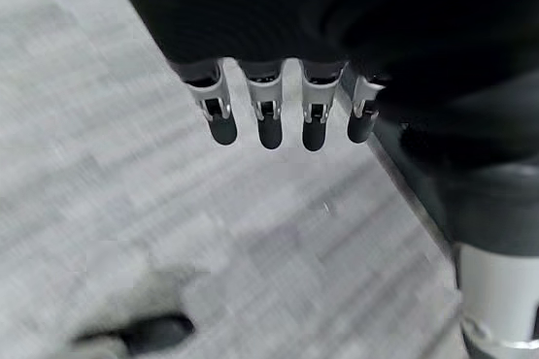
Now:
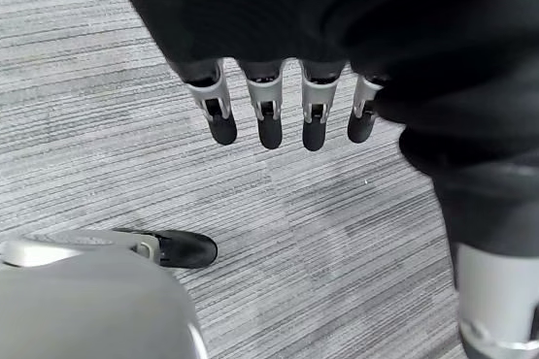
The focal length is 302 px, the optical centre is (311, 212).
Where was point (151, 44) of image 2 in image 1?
[66, 131]
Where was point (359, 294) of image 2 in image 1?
[349, 319]
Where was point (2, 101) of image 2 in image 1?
out of view
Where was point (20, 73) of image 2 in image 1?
out of view
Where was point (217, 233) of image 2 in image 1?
[187, 305]
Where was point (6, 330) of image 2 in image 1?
out of view
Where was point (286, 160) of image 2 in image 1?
[241, 208]
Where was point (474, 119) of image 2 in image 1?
on the gripper
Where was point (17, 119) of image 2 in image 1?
out of view
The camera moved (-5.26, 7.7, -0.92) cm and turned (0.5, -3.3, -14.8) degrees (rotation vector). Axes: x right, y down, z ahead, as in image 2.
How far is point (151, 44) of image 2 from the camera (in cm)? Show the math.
Match in image 1: (66, 131)
Lens distortion: small
Without the rotation = (66, 131) rotated by (-0.5, 3.3, 14.8) degrees = (121, 82)
Shift in y = 82 - 44 = 38 px
Pixels from centre = 82 - 212 = -130 px
Depth = (focal length * move down - pixels from centre * move ahead) / shift = (302 * 7.7 - (-130) * (-0.92)) / 38 = (2325.4 - 119.6) / 38 = 2205.8 / 38 = 58.0 cm
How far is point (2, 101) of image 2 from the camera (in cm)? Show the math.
Match in image 1: out of view, so can't triangulate
Depth: about 48.8 cm
